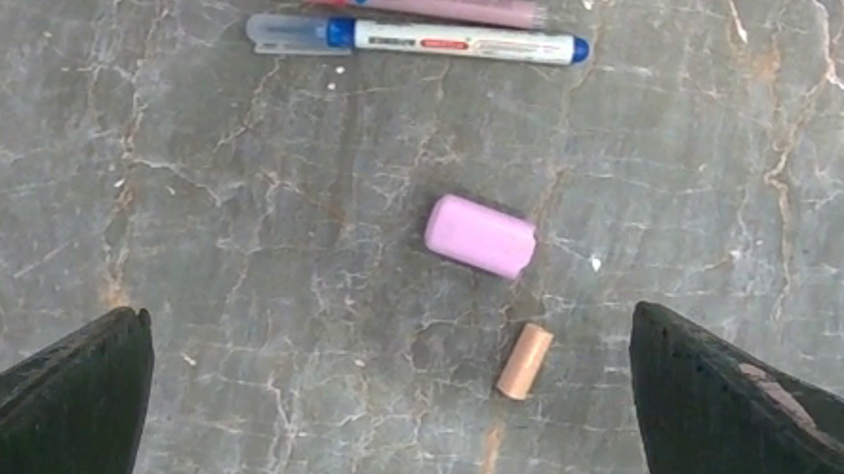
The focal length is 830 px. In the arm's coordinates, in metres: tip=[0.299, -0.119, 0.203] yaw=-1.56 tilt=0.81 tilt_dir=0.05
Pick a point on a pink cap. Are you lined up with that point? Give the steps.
Pink cap: at (482, 237)
Where the gripper would land if it went straight down: (410, 230)
Error right in the image ≈ 0.028 m
Error up in the image ≈ -0.001 m
Image right, in the arm's axes = (cos(yaw), sin(yaw)) = (cos(-1.56), sin(-1.56)) = (0.011, -1.000)
Image up, in the arm's axes = (-sin(yaw), cos(yaw)) = (1.000, 0.011)
Move = error right × image right + error up × image up = 0.028 × (0.011, -1.000) + (-0.001) × (1.000, 0.011) = (-0.001, -0.028) m
Target = tip + move = (0.299, -0.119) + (-0.001, -0.028) = (0.298, -0.147) m
Length of the move = √((-0.001)² + (-0.028)²) = 0.028 m
Lined up (within 0.02 m)? 0.028 ≥ 0.02, so no
